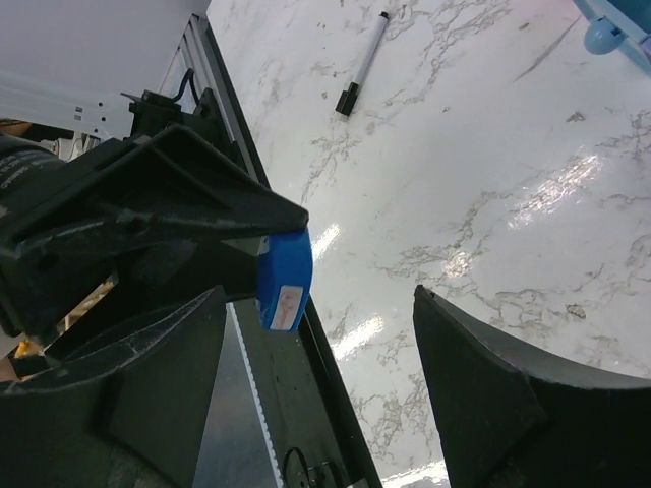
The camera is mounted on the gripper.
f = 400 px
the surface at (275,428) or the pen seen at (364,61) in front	pen seen at (364,61)
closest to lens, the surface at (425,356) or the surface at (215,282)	surface at (425,356)
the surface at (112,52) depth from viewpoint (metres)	0.794
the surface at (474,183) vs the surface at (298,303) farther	surface at (474,183)
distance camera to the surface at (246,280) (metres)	0.226
